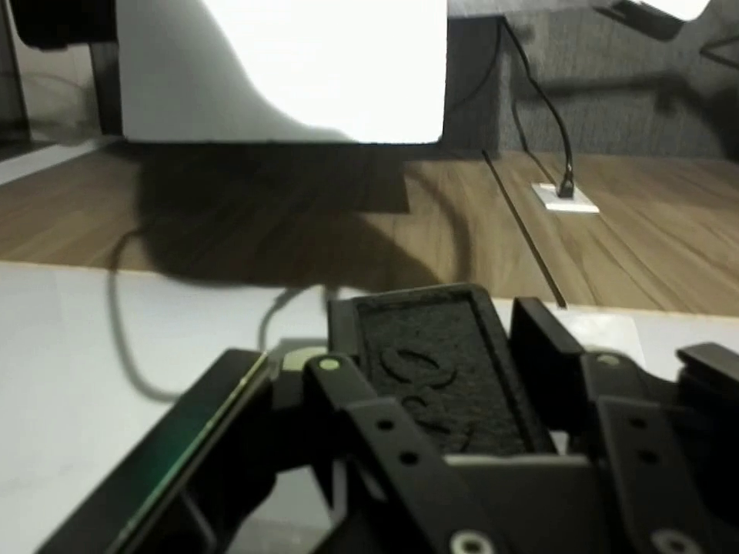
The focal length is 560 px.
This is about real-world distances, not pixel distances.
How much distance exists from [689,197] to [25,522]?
108.4cm

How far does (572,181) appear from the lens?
984 millimetres

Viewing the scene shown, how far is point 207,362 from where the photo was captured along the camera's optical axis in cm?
49.1

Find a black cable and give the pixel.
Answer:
(540, 91)

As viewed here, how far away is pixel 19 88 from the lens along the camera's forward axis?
1497mm

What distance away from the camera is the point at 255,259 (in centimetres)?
70.7

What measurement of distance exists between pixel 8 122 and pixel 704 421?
69.25 inches

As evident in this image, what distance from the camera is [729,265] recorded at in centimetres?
73.7

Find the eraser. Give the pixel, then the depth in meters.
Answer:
[426,362], 0.160 meters

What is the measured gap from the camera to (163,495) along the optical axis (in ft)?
0.28

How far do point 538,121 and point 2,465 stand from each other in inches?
50.42

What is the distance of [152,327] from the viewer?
54.4 cm

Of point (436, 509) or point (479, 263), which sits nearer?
point (436, 509)

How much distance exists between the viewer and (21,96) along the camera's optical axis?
4.940 feet

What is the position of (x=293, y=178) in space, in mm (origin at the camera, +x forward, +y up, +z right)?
(1098, 192, -149)

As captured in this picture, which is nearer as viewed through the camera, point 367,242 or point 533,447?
point 533,447

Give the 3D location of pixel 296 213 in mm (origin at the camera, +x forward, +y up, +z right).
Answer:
(887, 100, -115)

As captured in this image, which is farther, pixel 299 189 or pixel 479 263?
pixel 299 189
